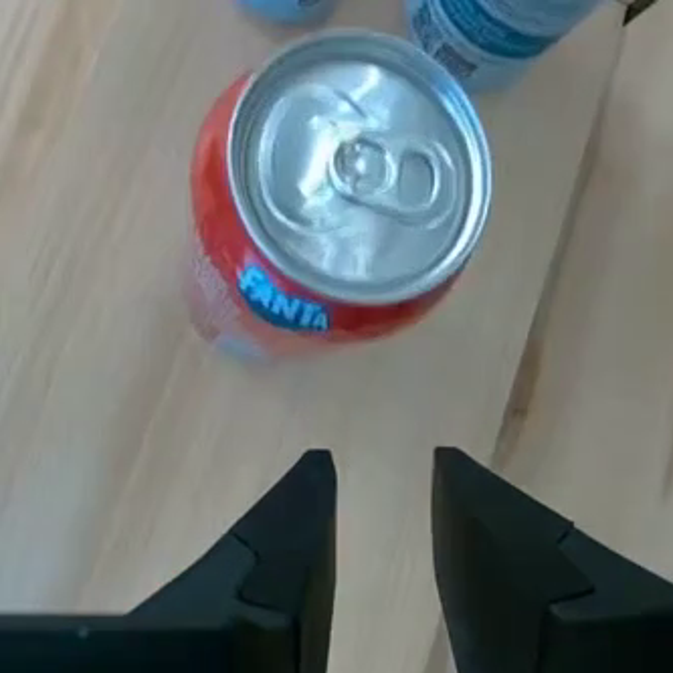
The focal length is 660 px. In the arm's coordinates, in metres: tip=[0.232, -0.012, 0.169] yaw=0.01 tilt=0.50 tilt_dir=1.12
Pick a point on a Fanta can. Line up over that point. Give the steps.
Fanta can: pixel (348, 193)
Going straight down, the gripper lands at: (263, 453)
Error right in the picture ~ -0.002 m
Error up in the picture ~ 0.054 m
Picture right, in the arm's axes = (cos(yaw), sin(yaw)) = (cos(0.01), sin(0.01)) = (1.000, 0.010)
Picture up, in the arm's axes = (-sin(yaw), cos(yaw)) = (-0.010, 1.000)
Move = error right * picture right + error up * picture up = -0.002 * (1.000, 0.010) + 0.054 * (-0.010, 1.000) = (-0.003, 0.054) m
Target = tip + move = (0.232, -0.012) + (-0.003, 0.054) = (0.229, 0.042) m
Distance to move = sqrt((-0.003)**2 + 0.054**2) = 0.054 m
Lined up before moving (within 0.02 m)? 0.054 >= 0.02, so no
